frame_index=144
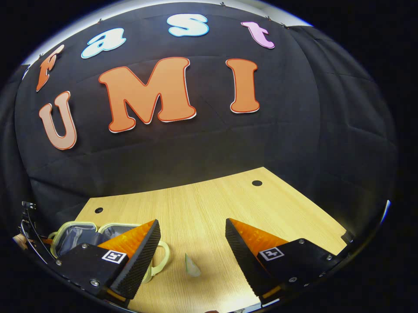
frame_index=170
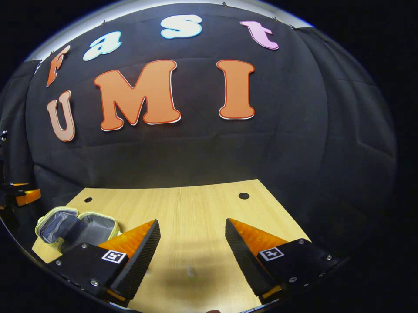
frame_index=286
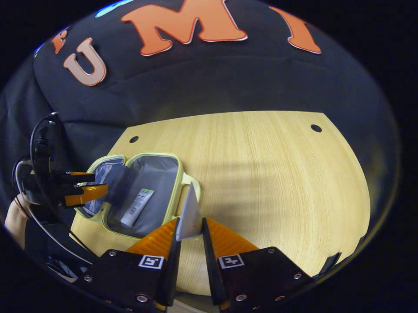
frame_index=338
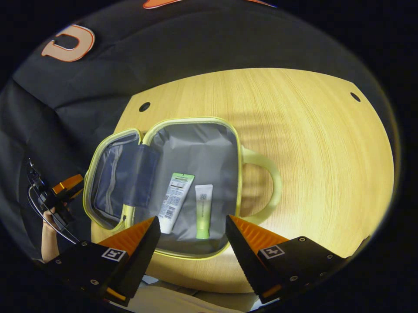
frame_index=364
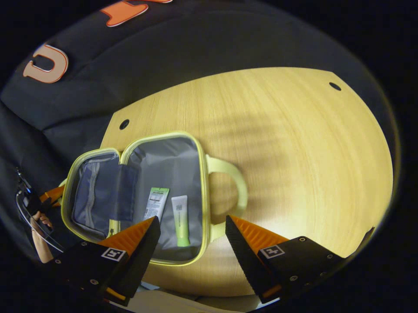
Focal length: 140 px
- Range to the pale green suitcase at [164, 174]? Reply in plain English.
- In camera coordinates, the pale green suitcase at [164, 174] has a depth of 32.2 cm.
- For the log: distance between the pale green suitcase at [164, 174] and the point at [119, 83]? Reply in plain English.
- Between the pale green suitcase at [164, 174] and the point at [119, 83], the distance is 41.3 cm.
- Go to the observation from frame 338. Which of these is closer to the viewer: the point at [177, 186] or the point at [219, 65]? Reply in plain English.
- For the point at [177, 186] versus the point at [219, 65], closer to the camera is the point at [177, 186].
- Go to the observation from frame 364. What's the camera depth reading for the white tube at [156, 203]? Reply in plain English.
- From where the picture was taken, the white tube at [156, 203] is about 27.9 cm away.
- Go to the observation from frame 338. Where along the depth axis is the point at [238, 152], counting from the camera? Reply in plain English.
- Relative to the camera, the point at [238, 152] sits at a depth of 22.6 cm.
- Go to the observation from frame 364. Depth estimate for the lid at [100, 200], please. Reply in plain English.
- The lid at [100, 200] sits 30.2 cm from the camera.
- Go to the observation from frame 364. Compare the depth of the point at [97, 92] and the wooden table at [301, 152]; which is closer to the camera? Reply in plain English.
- Comparing the point at [97, 92] and the wooden table at [301, 152], the smaller distance from the camera belongs to the wooden table at [301, 152].
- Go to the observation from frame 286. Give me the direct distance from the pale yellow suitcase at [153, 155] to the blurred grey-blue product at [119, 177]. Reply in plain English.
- The blurred grey-blue product at [119, 177] lies at a distance from the pale yellow suitcase at [153, 155] of about 14.1 cm.
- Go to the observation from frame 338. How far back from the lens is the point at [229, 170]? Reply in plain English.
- From the lens, the point at [229, 170] is about 28.0 cm away.
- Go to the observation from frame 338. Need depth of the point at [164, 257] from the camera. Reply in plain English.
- The point at [164, 257] is at a depth of 23.3 cm.
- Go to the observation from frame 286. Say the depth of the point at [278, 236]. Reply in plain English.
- The picture puts the point at [278, 236] at a depth of 26.0 cm.
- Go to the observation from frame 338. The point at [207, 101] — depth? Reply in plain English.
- The point at [207, 101] appears at a camera distance of 39.3 cm.
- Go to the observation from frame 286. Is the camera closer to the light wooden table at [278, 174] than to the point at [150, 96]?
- yes
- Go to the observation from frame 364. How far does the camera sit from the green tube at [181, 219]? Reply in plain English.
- The range from the camera to the green tube at [181, 219] is 25.6 cm.
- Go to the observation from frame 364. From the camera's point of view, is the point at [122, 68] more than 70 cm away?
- no
